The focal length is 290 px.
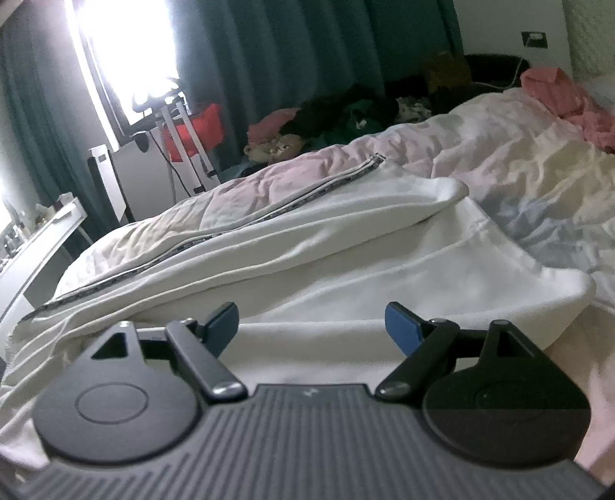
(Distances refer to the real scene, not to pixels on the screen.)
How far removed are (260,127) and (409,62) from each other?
881 millimetres

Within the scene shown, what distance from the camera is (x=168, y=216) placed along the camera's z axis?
599mm

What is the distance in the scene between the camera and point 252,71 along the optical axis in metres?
1.205

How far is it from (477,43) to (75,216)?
8.641 ft

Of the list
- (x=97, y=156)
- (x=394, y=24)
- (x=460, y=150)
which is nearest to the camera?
(x=460, y=150)

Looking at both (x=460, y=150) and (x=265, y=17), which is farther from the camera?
(x=265, y=17)

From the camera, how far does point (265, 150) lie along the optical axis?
1.281 meters

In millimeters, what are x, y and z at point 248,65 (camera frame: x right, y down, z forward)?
(-323, -878, 1185)

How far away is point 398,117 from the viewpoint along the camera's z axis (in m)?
1.219

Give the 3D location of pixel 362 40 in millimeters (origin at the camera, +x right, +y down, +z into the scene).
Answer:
(246, -1032, 1173)

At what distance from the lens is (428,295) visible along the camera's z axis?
27.1cm

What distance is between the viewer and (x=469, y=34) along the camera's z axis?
1.177 m

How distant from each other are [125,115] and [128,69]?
29.6 centimetres

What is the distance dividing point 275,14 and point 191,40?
1.441ft

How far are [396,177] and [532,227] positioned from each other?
25.2cm

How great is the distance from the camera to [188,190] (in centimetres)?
153.8

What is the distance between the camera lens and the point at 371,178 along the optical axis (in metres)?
0.501

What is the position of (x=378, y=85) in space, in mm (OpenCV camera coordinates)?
(330, -821, 1297)

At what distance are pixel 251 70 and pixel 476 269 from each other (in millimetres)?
1370

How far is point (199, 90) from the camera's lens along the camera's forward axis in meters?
1.200

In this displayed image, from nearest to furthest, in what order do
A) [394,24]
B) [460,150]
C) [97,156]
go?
1. [460,150]
2. [97,156]
3. [394,24]

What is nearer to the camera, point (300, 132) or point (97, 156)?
point (97, 156)

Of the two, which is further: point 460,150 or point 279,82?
point 279,82
